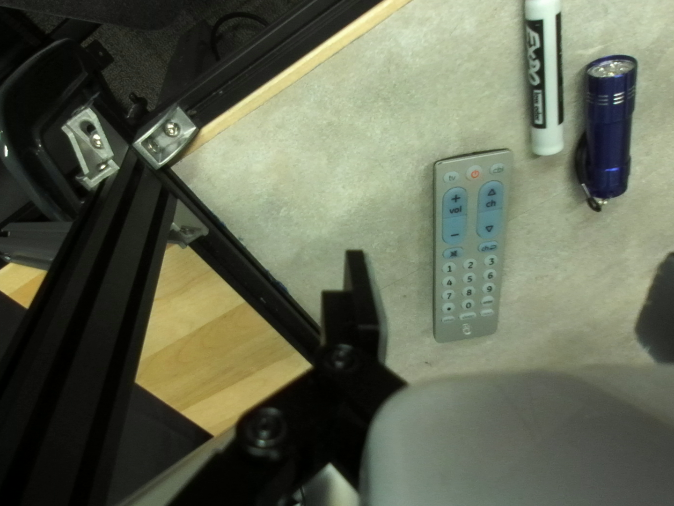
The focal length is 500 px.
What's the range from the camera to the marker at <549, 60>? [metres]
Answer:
Approximately 0.271m.
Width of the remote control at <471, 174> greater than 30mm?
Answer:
Yep.
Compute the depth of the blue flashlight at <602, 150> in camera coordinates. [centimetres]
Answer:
The depth is 30.6cm.
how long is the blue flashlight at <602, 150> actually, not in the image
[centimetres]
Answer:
About 9.8cm, I think.
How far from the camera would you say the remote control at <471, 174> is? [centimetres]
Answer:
30.8cm from the camera.
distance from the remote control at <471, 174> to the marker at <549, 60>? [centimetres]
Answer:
That's roughly 7.3cm.
